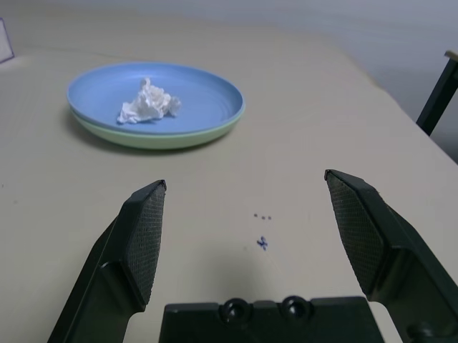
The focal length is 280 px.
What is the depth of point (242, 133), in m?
0.35
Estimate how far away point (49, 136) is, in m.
0.29
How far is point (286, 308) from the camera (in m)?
0.06
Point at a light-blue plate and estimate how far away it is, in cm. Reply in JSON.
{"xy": [212, 101], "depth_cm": 37.9}
